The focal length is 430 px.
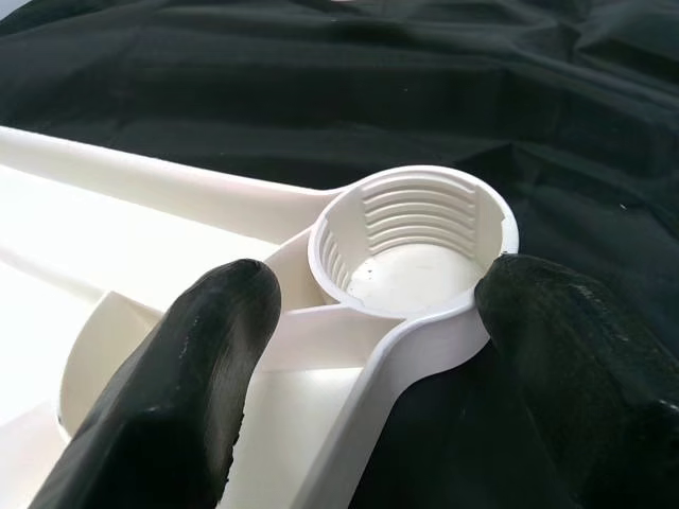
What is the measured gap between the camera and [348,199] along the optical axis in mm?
136

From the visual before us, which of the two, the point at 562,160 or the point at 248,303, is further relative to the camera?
the point at 562,160

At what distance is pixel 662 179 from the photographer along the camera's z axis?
0.153m

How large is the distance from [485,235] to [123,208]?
6.39 inches

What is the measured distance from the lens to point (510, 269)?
0.088m

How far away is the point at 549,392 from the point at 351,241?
8.1 centimetres

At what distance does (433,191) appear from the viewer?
5.54 inches

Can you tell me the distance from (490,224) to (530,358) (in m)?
0.060

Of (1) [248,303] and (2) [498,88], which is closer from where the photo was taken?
(1) [248,303]

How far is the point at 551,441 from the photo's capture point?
71 millimetres

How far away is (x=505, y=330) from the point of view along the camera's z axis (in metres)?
0.089

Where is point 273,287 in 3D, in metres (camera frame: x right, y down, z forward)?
(-0.016, 0.008, 0.098)

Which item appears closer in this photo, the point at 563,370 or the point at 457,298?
the point at 563,370

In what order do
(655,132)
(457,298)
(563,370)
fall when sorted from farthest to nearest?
1. (655,132)
2. (457,298)
3. (563,370)

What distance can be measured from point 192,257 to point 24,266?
0.076 meters

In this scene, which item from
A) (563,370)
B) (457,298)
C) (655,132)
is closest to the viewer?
(563,370)

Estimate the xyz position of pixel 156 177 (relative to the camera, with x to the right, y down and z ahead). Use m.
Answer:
(-0.080, -0.033, 0.184)

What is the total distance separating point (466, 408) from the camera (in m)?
0.114

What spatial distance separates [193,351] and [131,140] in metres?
0.205

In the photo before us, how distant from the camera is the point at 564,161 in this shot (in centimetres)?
16.6

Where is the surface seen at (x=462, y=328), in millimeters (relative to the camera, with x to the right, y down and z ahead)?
(30, 18, 108)

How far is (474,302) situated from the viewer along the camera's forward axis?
103mm
